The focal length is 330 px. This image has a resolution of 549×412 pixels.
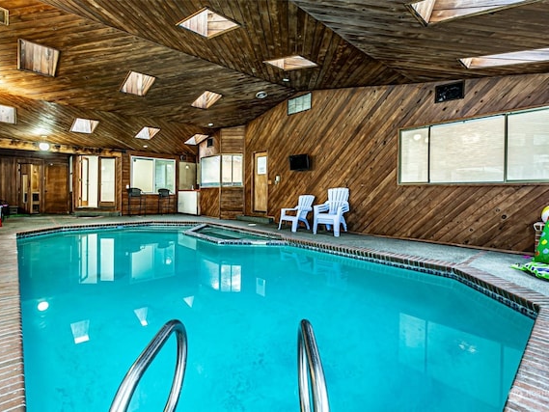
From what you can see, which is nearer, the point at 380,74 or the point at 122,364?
the point at 122,364

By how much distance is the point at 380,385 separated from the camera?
1957mm

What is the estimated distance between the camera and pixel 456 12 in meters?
3.65

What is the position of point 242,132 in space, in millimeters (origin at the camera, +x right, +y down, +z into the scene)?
(-1021, -2342, 10396)

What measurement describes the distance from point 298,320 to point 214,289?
123 cm

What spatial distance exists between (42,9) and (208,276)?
4.17m

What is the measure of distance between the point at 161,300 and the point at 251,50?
435 cm

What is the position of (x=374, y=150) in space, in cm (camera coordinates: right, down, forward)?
(207, -116, 675)

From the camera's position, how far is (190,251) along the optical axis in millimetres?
5809

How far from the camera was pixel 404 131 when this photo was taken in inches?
250

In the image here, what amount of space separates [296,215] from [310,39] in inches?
155

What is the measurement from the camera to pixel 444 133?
583cm

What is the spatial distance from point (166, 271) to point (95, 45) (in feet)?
12.9

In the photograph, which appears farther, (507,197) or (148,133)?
(148,133)

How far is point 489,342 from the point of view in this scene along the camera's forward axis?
246cm

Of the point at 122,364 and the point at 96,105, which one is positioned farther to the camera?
the point at 96,105

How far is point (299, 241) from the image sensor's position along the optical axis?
610 centimetres

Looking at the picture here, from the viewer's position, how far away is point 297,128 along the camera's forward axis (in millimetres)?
8397

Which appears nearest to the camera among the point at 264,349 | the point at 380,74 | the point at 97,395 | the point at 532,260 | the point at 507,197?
the point at 97,395

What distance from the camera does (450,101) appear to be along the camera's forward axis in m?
5.71

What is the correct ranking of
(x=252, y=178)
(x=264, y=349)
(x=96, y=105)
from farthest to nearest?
(x=252, y=178) > (x=96, y=105) > (x=264, y=349)

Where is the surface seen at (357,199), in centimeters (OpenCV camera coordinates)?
(179, -15, 707)

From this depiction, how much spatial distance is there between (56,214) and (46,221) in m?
3.41
